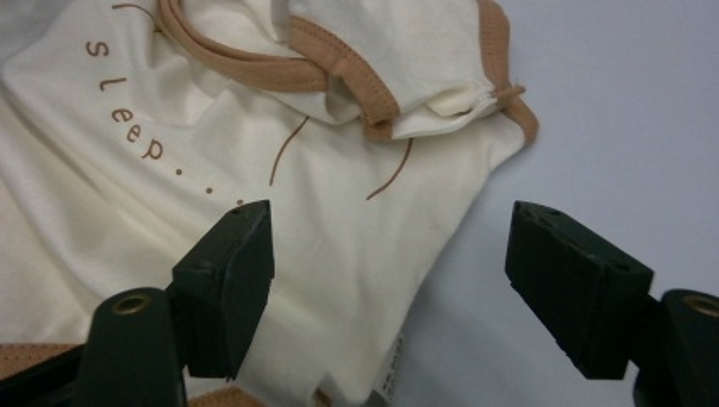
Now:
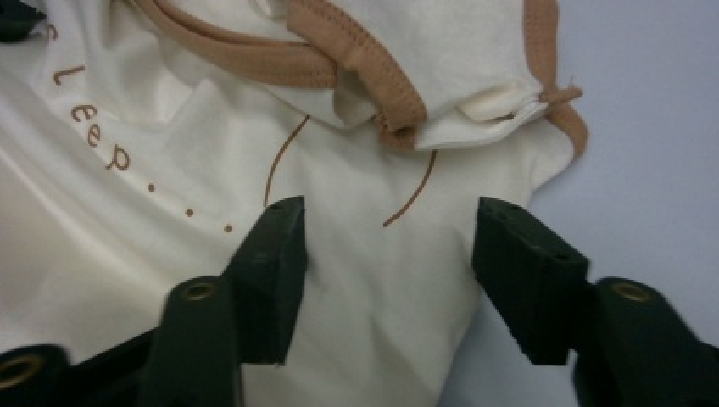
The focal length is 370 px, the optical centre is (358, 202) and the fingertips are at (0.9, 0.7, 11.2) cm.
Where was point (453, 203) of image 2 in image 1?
[425, 181]
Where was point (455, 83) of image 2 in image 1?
[422, 85]
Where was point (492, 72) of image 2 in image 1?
[454, 76]
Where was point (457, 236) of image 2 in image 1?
[428, 206]
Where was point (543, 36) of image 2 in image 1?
[496, 47]
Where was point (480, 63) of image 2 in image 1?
[444, 70]
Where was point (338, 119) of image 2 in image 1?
[330, 117]
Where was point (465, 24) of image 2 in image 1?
[432, 40]
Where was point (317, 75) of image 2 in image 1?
[312, 81]
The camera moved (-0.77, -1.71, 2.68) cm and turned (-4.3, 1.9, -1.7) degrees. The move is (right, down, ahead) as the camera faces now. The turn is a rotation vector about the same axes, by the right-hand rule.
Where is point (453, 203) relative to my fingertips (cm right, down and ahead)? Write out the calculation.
Same point in image 1: (425, 181)
Lens distortion: small
With the camera's turn undone = (425, 181) rotated by (4.3, -1.9, 1.7) degrees = (414, 155)
Disparity in y = 155 − 203 = -48 px
Pixels from centre = 155 − 202 = -47 px
Depth = (focal length × move down − pixels from centre × move ahead) ÷ disparity = (370 × (-1.71) − (-47) × 2.68) ÷ (-48) = (-632.7 − (-125.96)) ÷ (-48) = -506.74 ÷ (-48) = 10.6 cm
Right of the camera = (x − centre x) × depth ÷ focal length = (453 − 358) × 10.6 ÷ 370 = 2.7 cm
Down from the camera = (y − centre y) × depth ÷ focal length = (203 − 202) × 10.6 ÷ 370 = 0.0 cm
Offset = (right, down, depth) − fingertips = (2.7, 0.0, 10.6) − (0.9, 0.7, 11.2) = (1.8, -0.7, -0.6) cm
Between the fingers? yes
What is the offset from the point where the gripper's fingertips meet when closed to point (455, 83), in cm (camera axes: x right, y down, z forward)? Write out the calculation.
Same point in image 1: (422, 85)
Lens distortion: small
With the camera's turn undone = (422, 85) rotated by (4.3, -1.9, 1.7) degrees = (415, 56)
Disparity in x = 415 − 455 = -40 px
Pixels from centre = 415 − 358 = 57 px
Depth = (focal length × move right − pixels from centre × move ahead) ÷ disparity = (370 × (-0.77) − 57 × 2.68) ÷ (-40) = (-284.9 − 152.76) ÷ (-40) = -437.66 ÷ (-40) = 10.9 cm
Right of the camera = (x − centre x) × depth ÷ focal length = (455 − 358) × 10.9 ÷ 370 = 2.9 cm
Down from the camera = (y − centre y) × depth ÷ focal length = (83 − 202) × 10.9 ÷ 370 = -3.5 cm
Offset = (right, down, depth) − fingertips = (2.9, -3.5, 10.9) − (0.9, 0.7, 11.2) = (2.0, -4.2, -0.3) cm
Between the fingers? no
